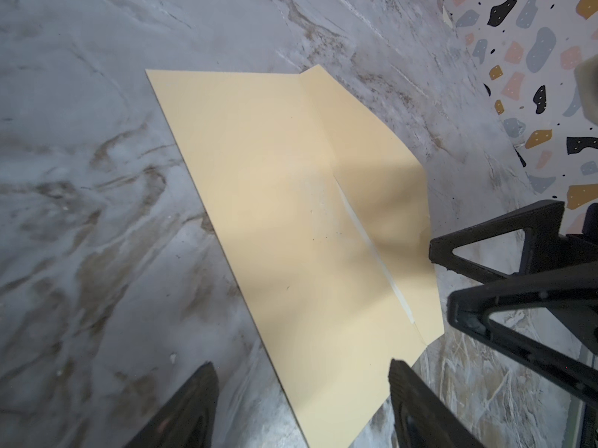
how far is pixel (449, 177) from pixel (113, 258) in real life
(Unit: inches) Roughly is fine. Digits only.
12
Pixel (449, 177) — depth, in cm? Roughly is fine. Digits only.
29
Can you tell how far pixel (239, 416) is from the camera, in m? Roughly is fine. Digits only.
0.11
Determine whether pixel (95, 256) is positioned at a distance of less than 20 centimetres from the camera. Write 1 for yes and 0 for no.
1
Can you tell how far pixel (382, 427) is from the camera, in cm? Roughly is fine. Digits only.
15
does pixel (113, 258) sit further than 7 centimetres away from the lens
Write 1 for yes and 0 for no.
1
